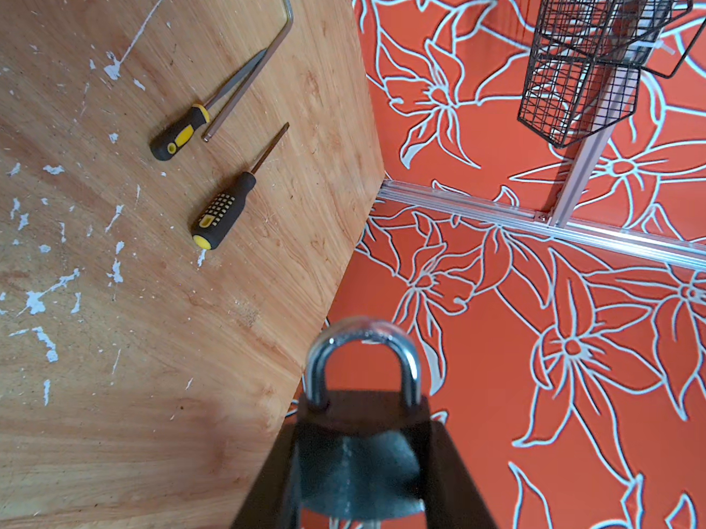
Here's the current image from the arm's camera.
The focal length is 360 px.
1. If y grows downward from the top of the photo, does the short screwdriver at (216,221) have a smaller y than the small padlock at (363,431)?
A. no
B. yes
B
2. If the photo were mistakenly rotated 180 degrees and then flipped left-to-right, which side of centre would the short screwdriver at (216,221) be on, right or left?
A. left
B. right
A
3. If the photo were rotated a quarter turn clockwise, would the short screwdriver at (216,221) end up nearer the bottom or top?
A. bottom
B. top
B
